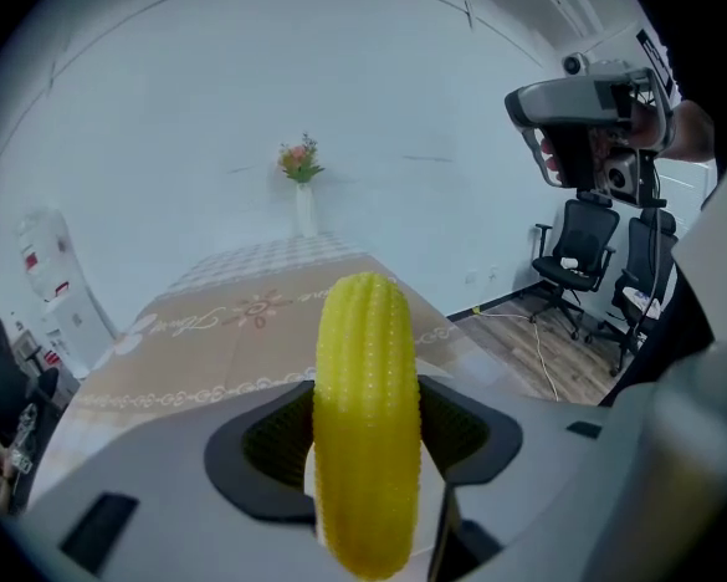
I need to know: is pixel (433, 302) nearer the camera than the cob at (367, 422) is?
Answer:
No
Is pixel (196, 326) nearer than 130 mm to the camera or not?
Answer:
No
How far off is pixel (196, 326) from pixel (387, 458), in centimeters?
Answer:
About 35.1 cm
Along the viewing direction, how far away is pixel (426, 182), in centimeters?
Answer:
About 78.3 cm
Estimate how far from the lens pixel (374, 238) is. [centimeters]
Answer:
About 84.3 cm
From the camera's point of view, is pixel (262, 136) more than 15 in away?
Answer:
Yes
